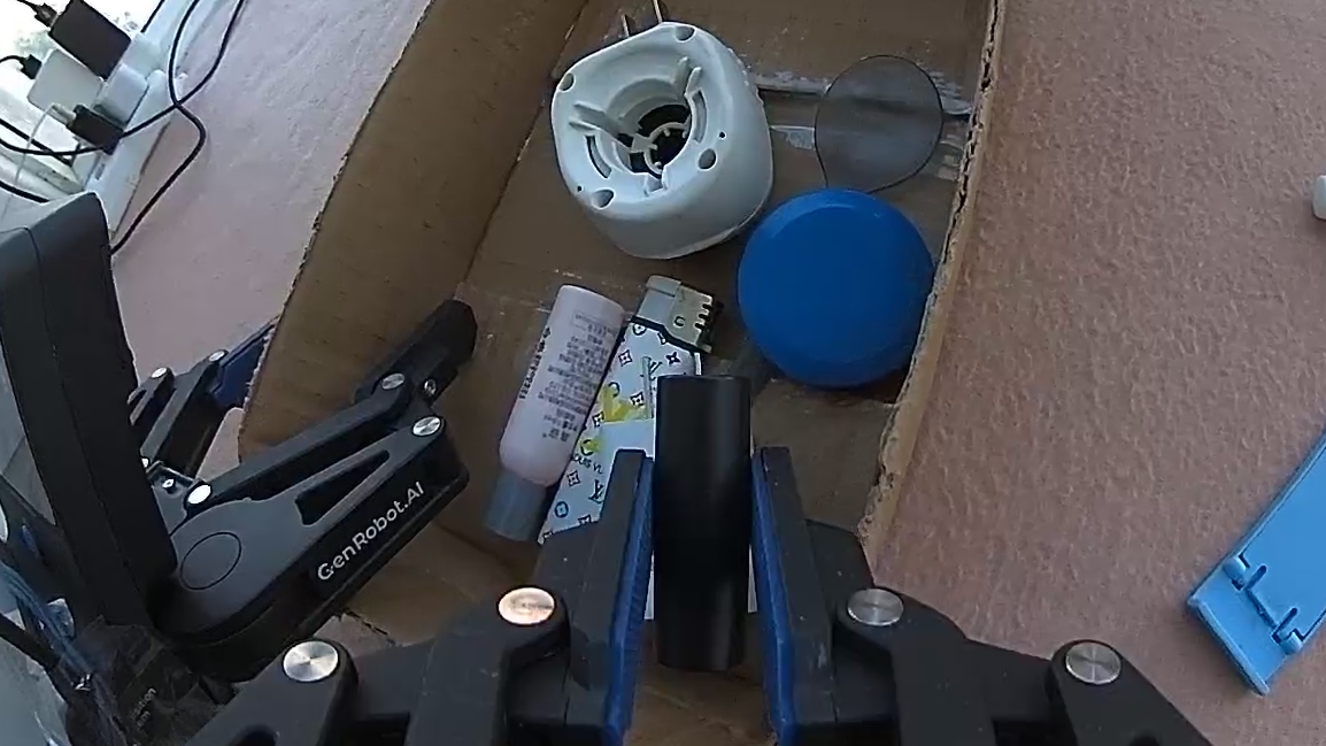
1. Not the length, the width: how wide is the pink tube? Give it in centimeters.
1.9 centimetres
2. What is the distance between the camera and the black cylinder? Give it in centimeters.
11.3 centimetres
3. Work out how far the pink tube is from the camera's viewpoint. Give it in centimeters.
18.3 centimetres
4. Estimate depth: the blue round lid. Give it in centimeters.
16.8 centimetres
